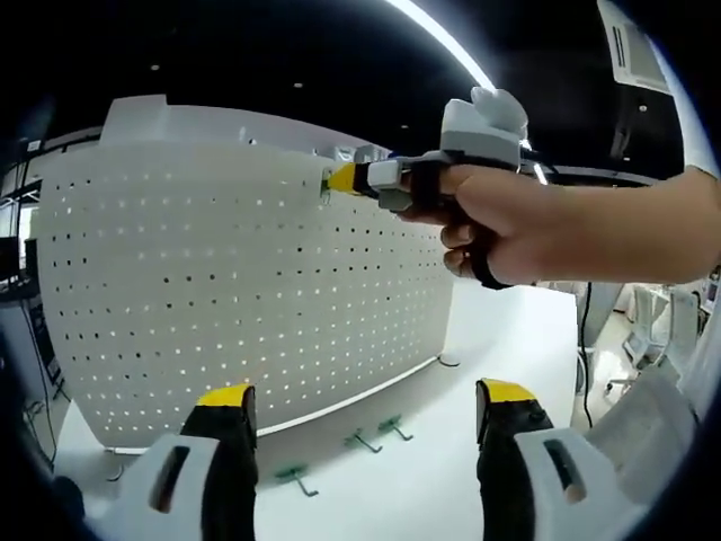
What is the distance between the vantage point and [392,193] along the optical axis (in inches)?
7.53

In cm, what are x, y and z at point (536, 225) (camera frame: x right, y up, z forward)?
(10.6, 3.0, 11.5)

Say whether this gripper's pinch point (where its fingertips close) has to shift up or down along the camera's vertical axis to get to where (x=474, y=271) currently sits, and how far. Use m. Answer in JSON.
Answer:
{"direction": "up", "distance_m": 0.054}

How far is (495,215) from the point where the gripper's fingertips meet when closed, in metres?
0.125

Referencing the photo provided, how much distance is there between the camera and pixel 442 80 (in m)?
1.947

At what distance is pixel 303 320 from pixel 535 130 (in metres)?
4.137

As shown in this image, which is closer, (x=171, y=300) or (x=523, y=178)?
(x=523, y=178)

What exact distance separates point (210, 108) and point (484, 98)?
9.967ft

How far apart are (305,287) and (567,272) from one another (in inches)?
10.45

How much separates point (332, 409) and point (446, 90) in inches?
126.58

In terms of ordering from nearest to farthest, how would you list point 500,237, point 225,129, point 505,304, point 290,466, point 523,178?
point 523,178 → point 500,237 → point 290,466 → point 505,304 → point 225,129

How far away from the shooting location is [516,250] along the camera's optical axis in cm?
13.2

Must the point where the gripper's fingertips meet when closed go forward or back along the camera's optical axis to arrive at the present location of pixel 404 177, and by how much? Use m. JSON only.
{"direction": "forward", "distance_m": 0.047}

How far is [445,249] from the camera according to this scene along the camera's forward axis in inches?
18.77

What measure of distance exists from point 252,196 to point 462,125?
0.689 ft

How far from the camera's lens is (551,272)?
0.117 metres

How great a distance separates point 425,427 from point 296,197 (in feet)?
1.215

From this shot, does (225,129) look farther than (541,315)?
Yes

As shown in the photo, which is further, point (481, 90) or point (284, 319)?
point (284, 319)

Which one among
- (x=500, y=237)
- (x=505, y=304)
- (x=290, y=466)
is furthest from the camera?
(x=505, y=304)

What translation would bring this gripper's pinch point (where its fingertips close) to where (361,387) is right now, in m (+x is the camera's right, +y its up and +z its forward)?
(-0.002, -0.142, 0.255)

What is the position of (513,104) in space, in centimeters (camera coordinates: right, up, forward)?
(11.7, 13.4, 12.2)

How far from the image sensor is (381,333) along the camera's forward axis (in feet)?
1.266

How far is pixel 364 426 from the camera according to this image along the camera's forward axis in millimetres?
310

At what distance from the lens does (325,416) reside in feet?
1.072

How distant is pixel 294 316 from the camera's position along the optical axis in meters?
0.280

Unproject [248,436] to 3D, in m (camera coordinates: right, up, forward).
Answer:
(-0.044, -0.061, 0.067)
